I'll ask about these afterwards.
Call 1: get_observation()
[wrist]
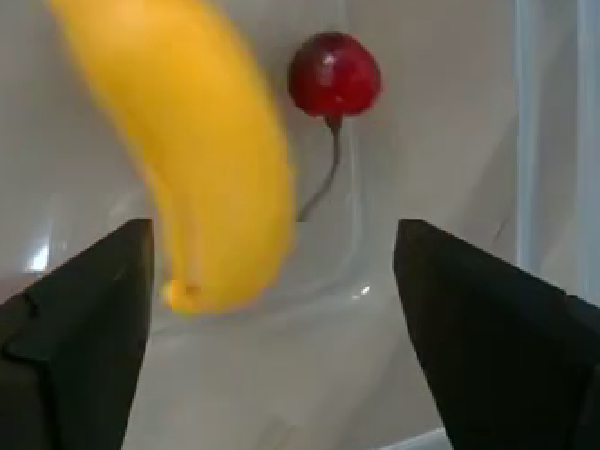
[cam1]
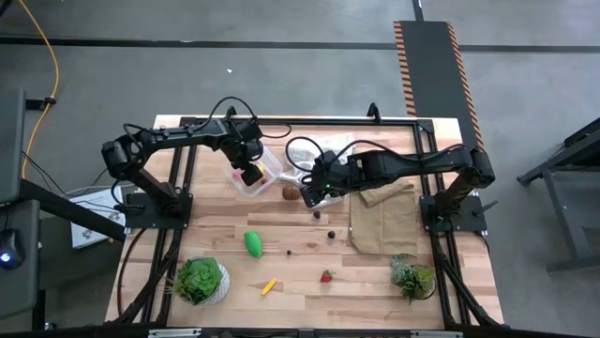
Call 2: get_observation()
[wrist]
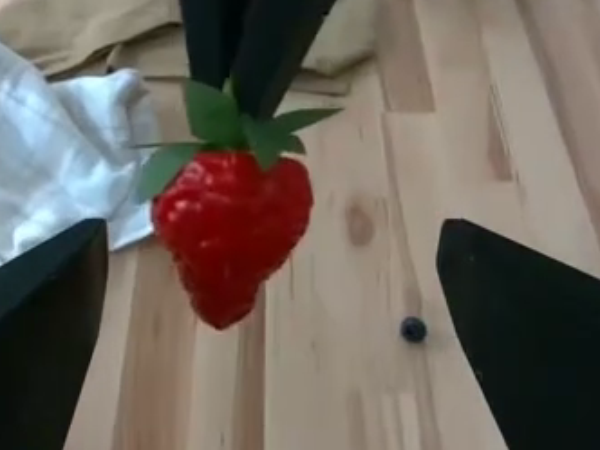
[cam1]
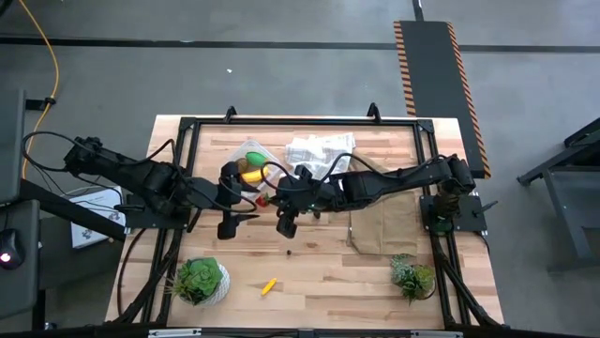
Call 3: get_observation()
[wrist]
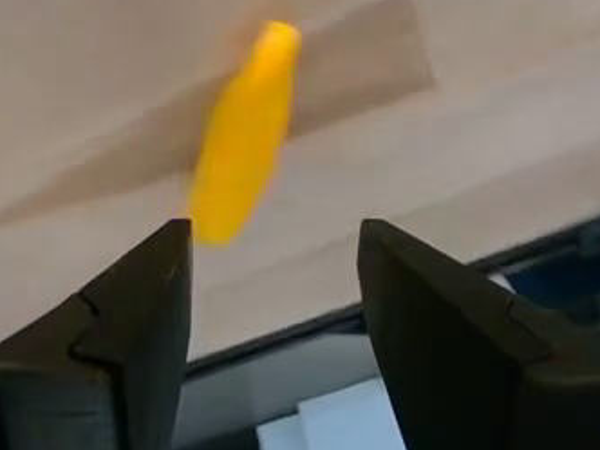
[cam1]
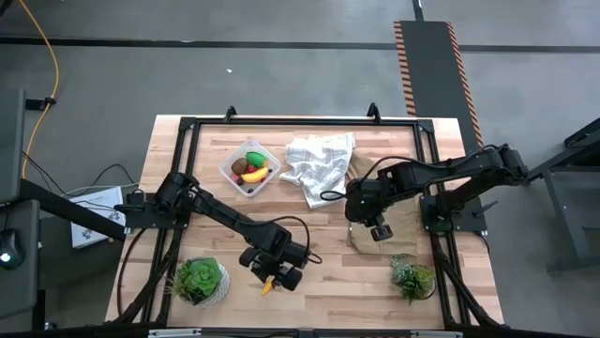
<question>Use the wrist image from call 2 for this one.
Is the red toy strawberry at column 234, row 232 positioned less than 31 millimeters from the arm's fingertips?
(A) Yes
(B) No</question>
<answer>(A)</answer>
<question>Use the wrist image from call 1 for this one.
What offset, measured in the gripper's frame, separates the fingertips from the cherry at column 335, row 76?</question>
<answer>17 millimeters to the right, 20 millimeters up, 56 millimeters forward</answer>
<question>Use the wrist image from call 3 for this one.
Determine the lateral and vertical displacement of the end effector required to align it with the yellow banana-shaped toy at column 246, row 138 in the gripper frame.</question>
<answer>7 millimeters to the left, 15 millimeters up</answer>
